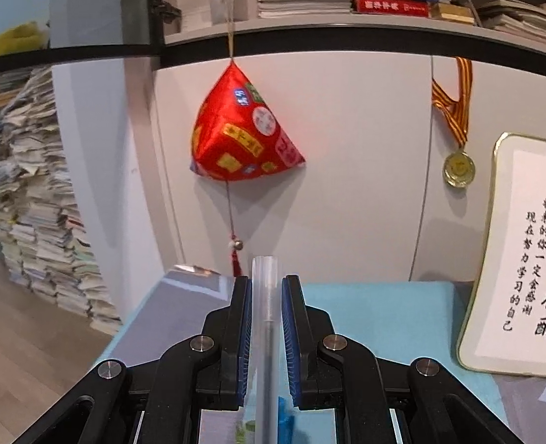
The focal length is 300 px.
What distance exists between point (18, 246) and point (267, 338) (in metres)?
1.419

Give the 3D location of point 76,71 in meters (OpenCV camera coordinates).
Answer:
(-0.405, -0.305, 0.471)

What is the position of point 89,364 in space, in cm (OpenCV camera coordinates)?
(-62.1, 49.7, 81.6)

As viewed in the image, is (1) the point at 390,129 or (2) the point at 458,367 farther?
(1) the point at 390,129

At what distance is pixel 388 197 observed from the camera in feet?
1.746

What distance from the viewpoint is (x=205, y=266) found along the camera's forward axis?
2.301 feet

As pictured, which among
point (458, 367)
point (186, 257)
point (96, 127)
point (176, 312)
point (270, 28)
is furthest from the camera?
point (186, 257)

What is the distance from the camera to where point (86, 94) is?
0.490m

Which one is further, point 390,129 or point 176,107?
point 176,107

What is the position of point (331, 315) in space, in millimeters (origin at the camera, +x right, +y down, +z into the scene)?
(70, 111, 345)

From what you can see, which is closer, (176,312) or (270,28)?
(176,312)

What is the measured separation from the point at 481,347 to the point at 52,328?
4.388 feet

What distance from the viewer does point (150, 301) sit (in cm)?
37.8

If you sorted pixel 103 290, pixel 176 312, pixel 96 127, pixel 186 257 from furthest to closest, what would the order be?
pixel 103 290, pixel 186 257, pixel 96 127, pixel 176 312

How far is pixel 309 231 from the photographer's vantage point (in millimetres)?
599

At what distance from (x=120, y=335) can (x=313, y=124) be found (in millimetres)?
439

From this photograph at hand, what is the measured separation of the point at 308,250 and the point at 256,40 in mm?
423

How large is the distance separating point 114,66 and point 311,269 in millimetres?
568

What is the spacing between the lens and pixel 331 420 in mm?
223

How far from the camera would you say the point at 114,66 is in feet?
1.481

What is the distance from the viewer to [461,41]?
391 millimetres

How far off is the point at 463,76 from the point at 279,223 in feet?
1.469

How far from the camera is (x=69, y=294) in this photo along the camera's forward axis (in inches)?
38.95
